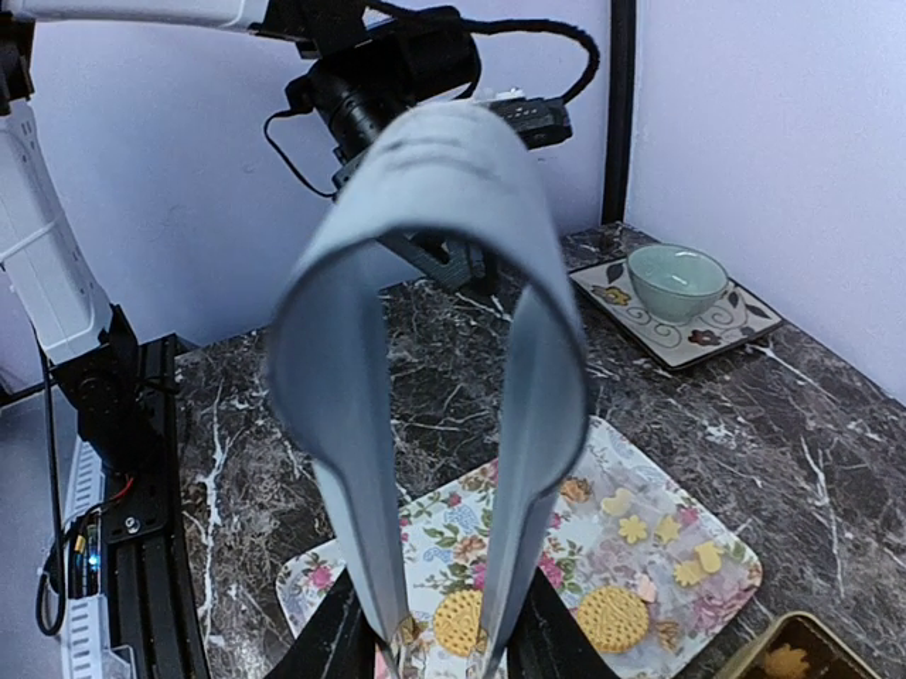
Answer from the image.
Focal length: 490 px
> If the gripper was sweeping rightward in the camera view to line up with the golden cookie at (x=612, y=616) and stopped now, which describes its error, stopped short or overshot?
stopped short
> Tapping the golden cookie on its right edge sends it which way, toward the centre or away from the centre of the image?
toward the centre
